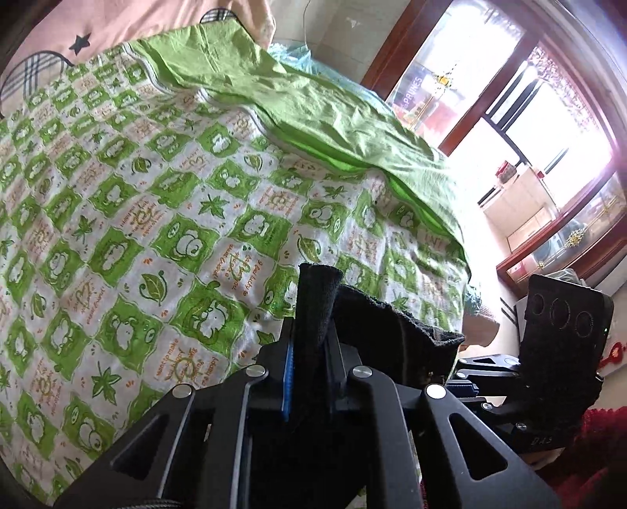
I need to know: is the plain green blanket located at (314, 118) over 800 mm from the camera? Write 1 for yes and 0 for no. 0
Not the pixel distance, the real one: how far is the plain green blanket located at (314, 118) from the green-and-white frog-print sheet located at (157, 235), in mm? A rough figure will do. 302 mm.
Quick one: depth of the green-and-white frog-print sheet located at (157, 235), in mm? A rough figure will do. 159 mm.
depth of the surface at (469, 347)
Report lengths in mm. A rough figure will do. 1110 mm.
Which would the camera see as farther away: the surface at (345, 401) or the surface at (265, 113)? The surface at (265, 113).
Compute the depth of the surface at (271, 190) in camera coordinates. Report lengths in mm. A rough figure will do. 223 mm.
At what distance from the camera does the surface at (150, 136) appear, in mm? A rough figure will do. 196 mm.
